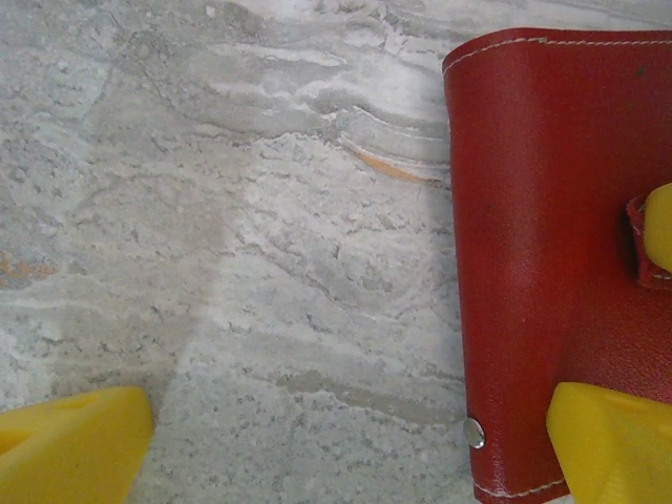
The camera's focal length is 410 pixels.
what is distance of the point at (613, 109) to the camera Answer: Roughly 94 millimeters.
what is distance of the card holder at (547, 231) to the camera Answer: Roughly 89 millimeters.
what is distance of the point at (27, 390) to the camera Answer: Roughly 92 millimeters.
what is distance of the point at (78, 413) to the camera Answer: Roughly 74 millimeters.
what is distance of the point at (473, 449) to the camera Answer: Roughly 94 millimeters.
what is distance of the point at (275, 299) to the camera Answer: Roughly 99 millimeters.
